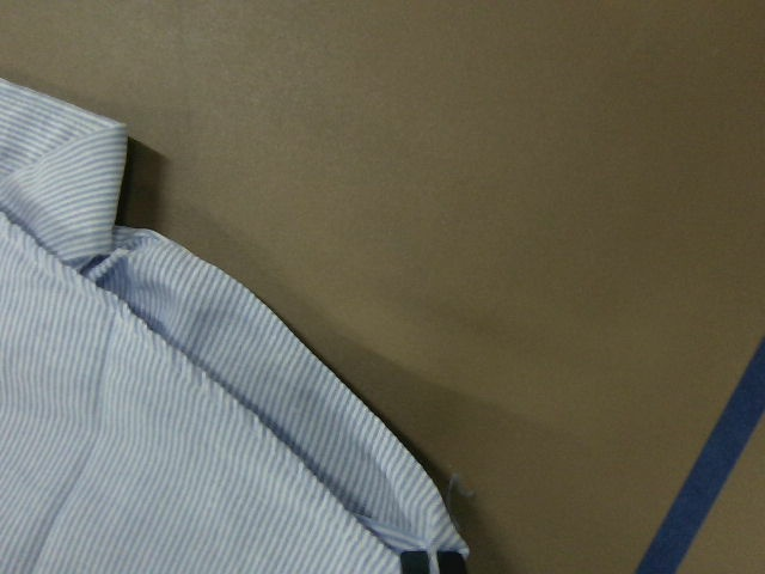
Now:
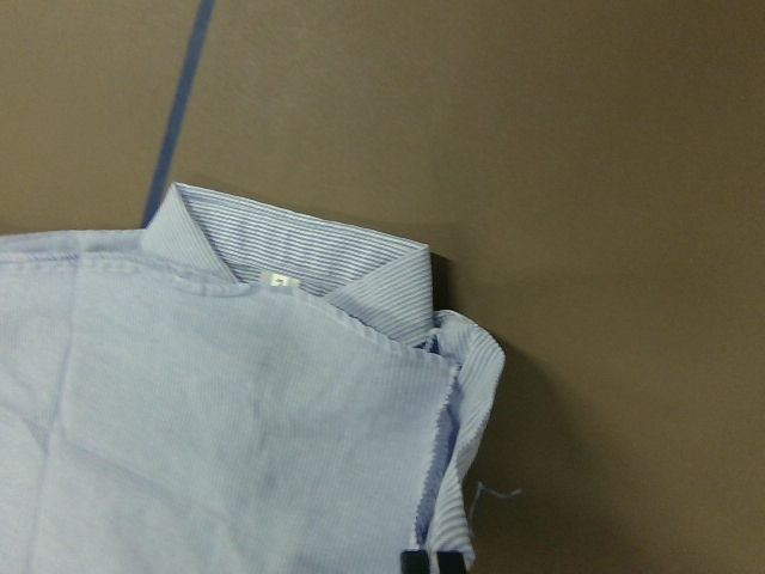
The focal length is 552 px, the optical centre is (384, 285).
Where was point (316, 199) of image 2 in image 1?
[11, 57]
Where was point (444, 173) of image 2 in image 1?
[174, 41]
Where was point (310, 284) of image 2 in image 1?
out of view
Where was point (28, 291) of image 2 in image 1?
out of view
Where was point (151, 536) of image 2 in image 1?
out of view
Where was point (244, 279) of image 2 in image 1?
out of view
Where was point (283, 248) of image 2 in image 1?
out of view
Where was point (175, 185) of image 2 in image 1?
out of view
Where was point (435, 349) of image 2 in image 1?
[109, 271]
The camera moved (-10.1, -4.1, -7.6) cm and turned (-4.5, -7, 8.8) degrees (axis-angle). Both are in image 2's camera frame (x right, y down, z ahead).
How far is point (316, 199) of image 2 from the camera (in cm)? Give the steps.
In image 1: (11, 57)
Lens distortion: small
Corrected for the turn = (11, 57) rotated by (4.5, 7, -8.8) degrees = (61, 77)
Parallax in x = 61 − 316 = -255 px
Pixels from centre = 61 − 384 = -323 px
Depth = (focal length × move right − pixels from centre × move ahead) / parallax = (552 × (-10.1) − (-323) × (-7.6)) / (-255) = (-5575.2 − 2454.8) / (-255) = -8030 / (-255) = 31.5 cm
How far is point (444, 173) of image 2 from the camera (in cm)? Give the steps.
In image 1: (174, 41)
Lens distortion: small
Corrected for the turn = (174, 41) rotated by (4.5, 7, -8.8) degrees = (205, 29)
Parallax in x = 205 − 444 = -239 px
Pixels from centre = 205 − 384 = -179 px
Depth = (focal length × move right − pixels from centre × move ahead) / parallax = (552 × (-10.1) − (-179) × (-7.6)) / (-239) = (-5575.2 − 1360.4) / (-239) = -6935.6 / (-239) = 29.0 cm
